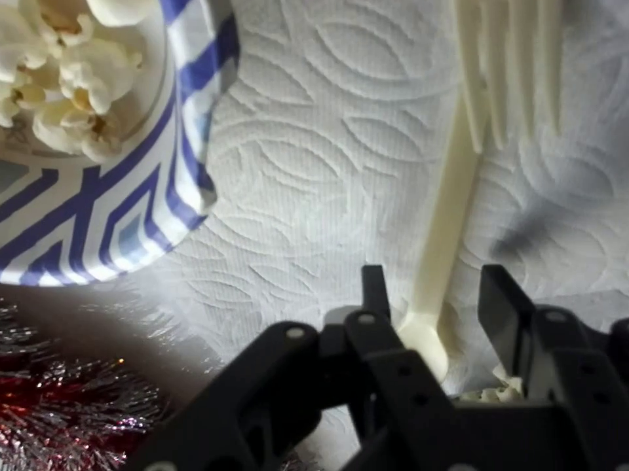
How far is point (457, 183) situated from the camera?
14.3 cm

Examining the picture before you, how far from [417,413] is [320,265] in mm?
98

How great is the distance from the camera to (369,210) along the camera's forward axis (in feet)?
0.51

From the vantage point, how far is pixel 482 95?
0.12m

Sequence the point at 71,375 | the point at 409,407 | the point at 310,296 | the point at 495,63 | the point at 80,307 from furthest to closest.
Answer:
the point at 71,375 → the point at 80,307 → the point at 310,296 → the point at 495,63 → the point at 409,407

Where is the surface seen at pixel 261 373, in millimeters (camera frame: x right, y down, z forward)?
(-11, 30, 104)

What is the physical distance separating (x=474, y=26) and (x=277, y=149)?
64mm

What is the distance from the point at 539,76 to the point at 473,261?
0.07 metres

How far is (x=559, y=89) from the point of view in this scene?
118 mm

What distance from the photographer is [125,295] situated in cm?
20.6

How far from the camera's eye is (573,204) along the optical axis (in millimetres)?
143

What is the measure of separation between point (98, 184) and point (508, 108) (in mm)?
119

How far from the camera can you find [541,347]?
11.2cm

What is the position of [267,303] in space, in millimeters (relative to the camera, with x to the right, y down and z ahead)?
(-19, 28, 197)

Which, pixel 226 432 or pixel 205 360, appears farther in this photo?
pixel 205 360

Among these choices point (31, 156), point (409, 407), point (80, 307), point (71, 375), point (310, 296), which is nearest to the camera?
point (409, 407)

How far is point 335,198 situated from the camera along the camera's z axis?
0.507 feet

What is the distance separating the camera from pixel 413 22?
11.6cm

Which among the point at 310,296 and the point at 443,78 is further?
the point at 310,296

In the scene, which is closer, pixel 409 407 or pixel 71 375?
pixel 409 407

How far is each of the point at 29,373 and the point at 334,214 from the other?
0.541ft

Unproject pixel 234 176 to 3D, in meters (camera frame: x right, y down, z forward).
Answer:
(-0.025, -0.019, 0.155)

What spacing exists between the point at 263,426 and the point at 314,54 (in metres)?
0.09
